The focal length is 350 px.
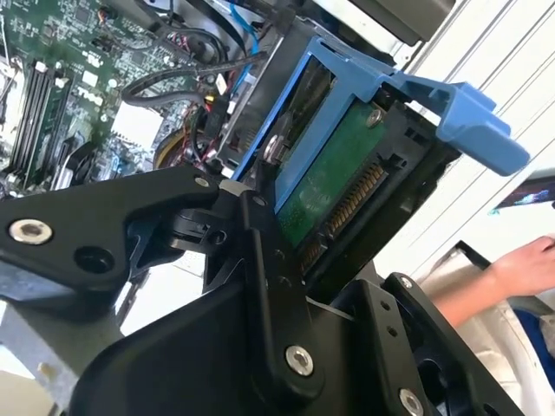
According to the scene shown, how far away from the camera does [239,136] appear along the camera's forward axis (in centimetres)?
25.3

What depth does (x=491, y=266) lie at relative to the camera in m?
0.64

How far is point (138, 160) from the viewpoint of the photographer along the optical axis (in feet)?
1.32

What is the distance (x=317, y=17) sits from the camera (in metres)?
0.21

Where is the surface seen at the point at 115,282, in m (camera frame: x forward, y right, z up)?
(0.066, -0.031, -0.015)

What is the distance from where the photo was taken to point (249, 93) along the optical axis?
0.24 m

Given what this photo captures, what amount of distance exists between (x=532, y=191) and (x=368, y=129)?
1.845 feet

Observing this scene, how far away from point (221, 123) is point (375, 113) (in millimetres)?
233

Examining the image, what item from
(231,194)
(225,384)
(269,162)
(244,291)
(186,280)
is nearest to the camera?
(225,384)

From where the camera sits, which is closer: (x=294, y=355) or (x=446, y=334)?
(x=294, y=355)

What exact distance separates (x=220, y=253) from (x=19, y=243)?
5.8 centimetres

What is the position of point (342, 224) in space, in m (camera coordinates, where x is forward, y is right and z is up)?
(0.106, 0.020, -0.005)

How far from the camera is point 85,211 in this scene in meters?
0.08

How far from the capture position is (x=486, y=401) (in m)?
0.08

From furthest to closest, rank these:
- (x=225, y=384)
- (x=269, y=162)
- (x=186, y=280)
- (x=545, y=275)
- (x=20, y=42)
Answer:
(x=545, y=275) > (x=20, y=42) > (x=186, y=280) > (x=269, y=162) > (x=225, y=384)

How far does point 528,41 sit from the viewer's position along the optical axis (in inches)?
13.78

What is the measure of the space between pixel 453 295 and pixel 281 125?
603mm

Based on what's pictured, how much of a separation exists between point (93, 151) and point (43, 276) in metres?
0.37

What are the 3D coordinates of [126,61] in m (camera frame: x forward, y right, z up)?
(0.348, -0.153, 0.148)

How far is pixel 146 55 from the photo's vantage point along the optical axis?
0.34m

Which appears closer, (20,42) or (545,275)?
(20,42)

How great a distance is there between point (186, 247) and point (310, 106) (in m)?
0.10

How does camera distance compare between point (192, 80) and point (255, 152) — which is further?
point (192, 80)
